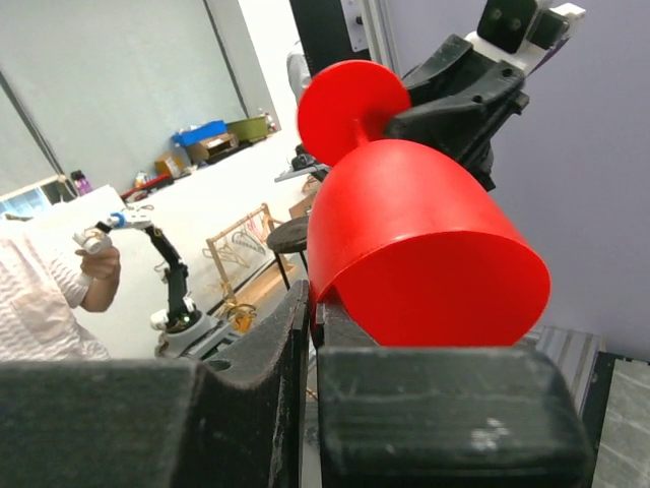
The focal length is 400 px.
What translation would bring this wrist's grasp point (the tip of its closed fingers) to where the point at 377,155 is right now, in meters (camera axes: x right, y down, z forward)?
(0.021, -0.051, 0.012)

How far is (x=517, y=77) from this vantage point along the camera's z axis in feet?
0.904

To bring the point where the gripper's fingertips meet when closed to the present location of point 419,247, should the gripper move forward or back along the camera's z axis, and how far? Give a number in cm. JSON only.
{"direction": "back", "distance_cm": 3.5}

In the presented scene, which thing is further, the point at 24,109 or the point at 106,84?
the point at 106,84

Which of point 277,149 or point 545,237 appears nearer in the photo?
point 545,237

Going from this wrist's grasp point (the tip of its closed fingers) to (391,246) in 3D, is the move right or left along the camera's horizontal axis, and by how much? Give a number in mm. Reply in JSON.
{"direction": "right", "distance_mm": 20}

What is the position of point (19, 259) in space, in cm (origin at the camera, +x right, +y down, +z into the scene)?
(-81.0, 4.8, 102.2)

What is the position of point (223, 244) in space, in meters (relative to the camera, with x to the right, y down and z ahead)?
(-0.699, 0.022, 2.570)

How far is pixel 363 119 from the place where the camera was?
24.6 cm

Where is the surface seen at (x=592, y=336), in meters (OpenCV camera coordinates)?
(0.468, 0.171, 0.711)

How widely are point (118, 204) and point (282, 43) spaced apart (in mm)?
1839

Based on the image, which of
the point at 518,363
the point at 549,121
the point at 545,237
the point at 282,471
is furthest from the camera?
the point at 545,237

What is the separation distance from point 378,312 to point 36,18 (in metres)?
2.805

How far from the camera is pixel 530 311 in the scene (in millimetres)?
137

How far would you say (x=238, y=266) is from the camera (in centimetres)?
265.7

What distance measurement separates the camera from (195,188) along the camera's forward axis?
255.0 centimetres

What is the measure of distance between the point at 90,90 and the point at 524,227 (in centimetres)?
253.5

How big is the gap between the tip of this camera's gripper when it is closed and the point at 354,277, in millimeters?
33

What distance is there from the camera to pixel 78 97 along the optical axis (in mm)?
2268

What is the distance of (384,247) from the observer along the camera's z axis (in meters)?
0.112

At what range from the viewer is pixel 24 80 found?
2.072 metres

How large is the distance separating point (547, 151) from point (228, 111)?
2.857m

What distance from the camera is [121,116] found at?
2.452m

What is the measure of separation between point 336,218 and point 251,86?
325.4cm

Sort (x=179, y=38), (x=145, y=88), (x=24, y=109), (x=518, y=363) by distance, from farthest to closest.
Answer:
(x=179, y=38) > (x=145, y=88) > (x=24, y=109) > (x=518, y=363)

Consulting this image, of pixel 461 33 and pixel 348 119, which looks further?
pixel 461 33

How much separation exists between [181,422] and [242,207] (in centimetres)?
288.5
